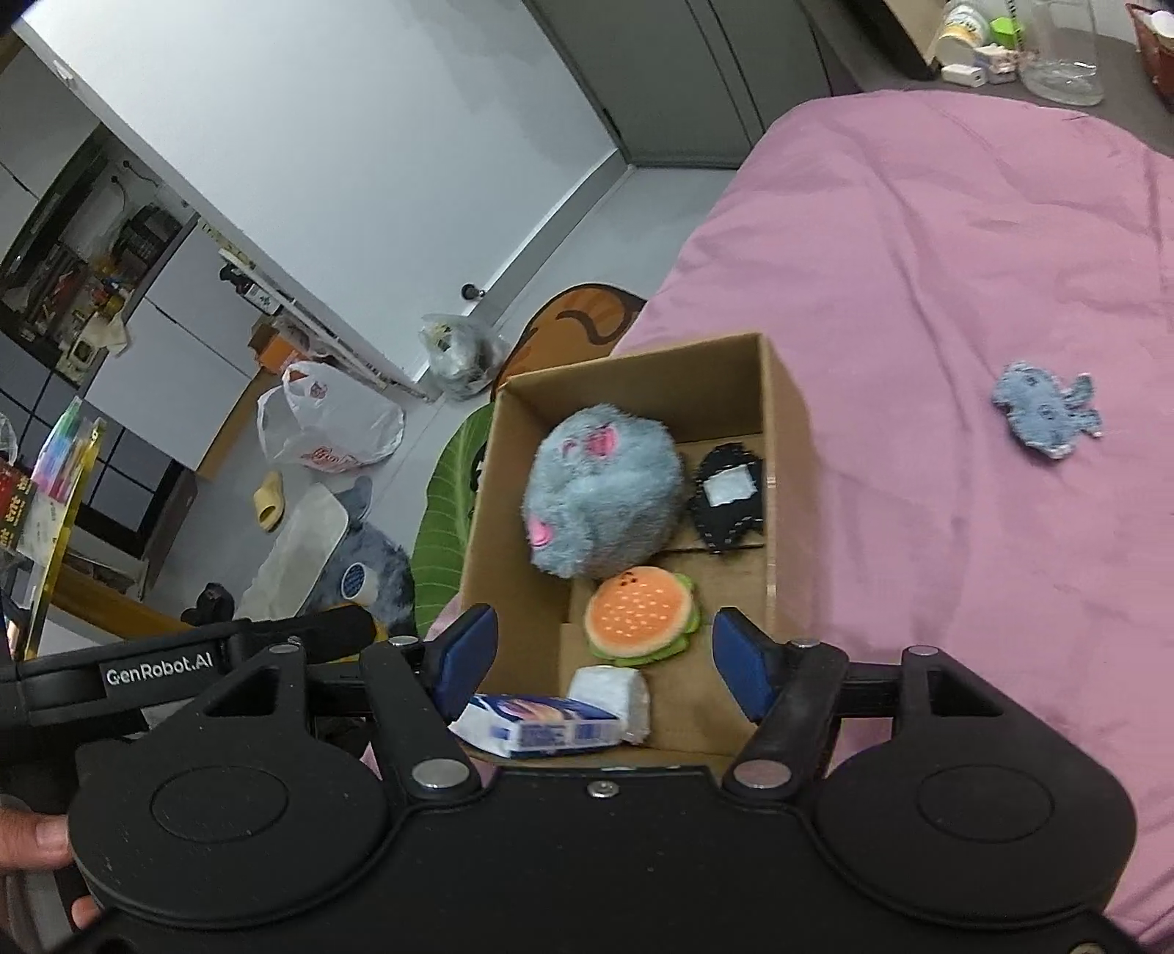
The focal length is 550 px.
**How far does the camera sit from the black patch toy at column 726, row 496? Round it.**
28 centimeters

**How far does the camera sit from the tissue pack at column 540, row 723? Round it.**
21 centimeters

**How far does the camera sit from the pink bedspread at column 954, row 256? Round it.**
30 centimeters

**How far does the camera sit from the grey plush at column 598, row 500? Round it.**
26 centimeters

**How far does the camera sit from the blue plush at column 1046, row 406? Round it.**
22 centimeters

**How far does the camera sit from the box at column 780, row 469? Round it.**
21 centimeters

